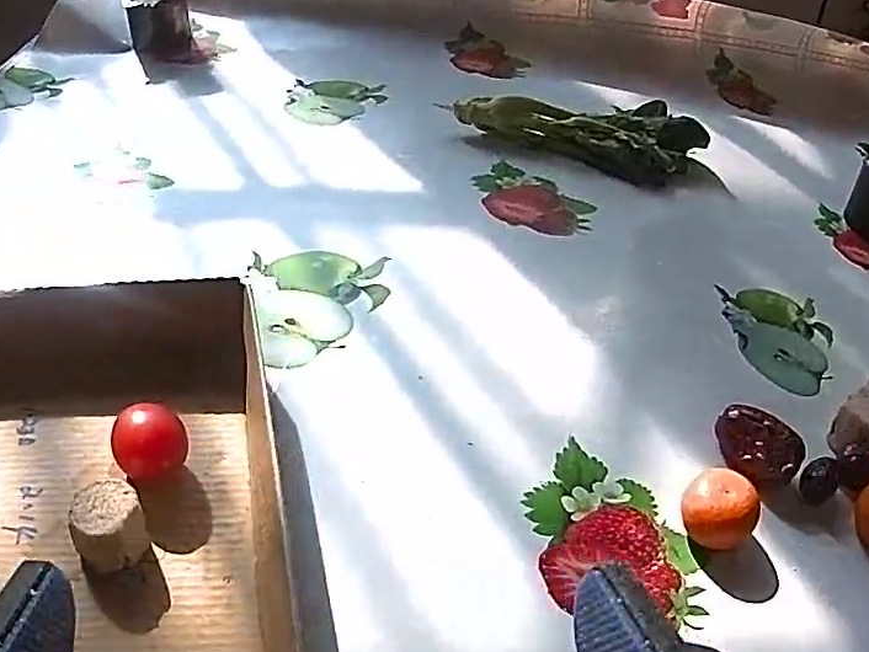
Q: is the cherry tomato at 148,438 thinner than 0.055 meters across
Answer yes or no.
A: yes
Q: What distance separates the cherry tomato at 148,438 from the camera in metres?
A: 0.273 meters
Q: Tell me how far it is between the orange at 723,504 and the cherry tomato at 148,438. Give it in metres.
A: 0.219 meters
